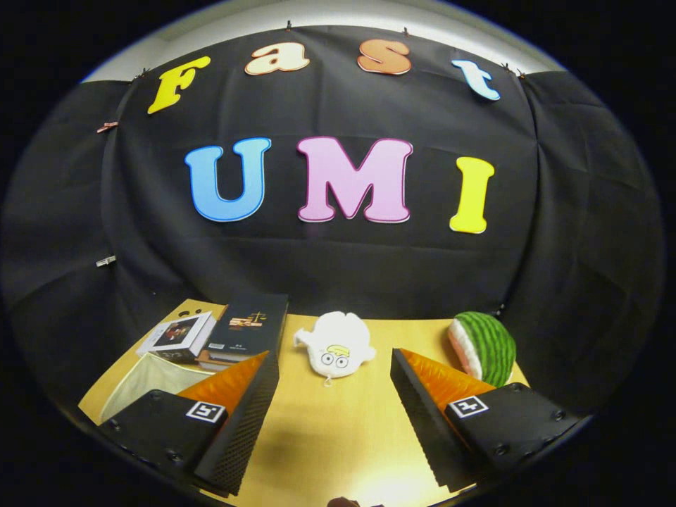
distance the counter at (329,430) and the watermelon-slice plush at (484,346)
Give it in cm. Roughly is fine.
37
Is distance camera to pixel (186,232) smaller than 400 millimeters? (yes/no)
No.
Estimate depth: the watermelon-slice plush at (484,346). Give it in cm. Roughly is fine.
38
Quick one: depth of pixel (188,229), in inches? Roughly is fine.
30
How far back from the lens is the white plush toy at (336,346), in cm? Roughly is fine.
47
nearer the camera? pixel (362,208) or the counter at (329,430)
counter at (329,430)
